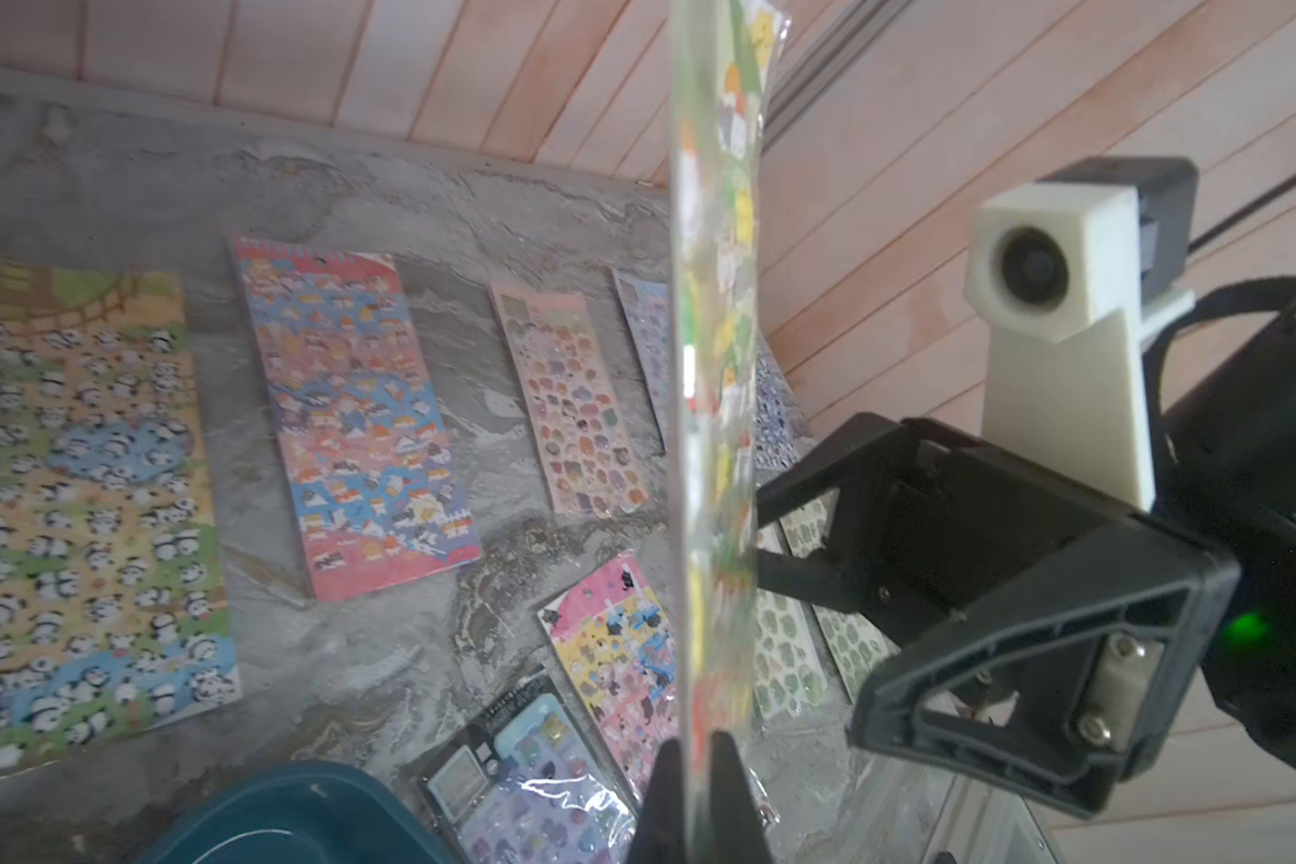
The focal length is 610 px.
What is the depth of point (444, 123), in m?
0.541
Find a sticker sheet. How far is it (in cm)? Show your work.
Position in the image: (380, 499)
Opposite edges: (317, 251), (400, 582)
Size in the image = sqrt((400 - 317)**2 + (582 - 251)**2) = 341 px
Physical size ~ 21.4 cm
Depth = focal length * physical size / size in the image = 610 * 21.4 / 341 = 38.3 cm
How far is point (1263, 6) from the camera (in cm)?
52.4
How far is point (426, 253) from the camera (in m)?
0.471
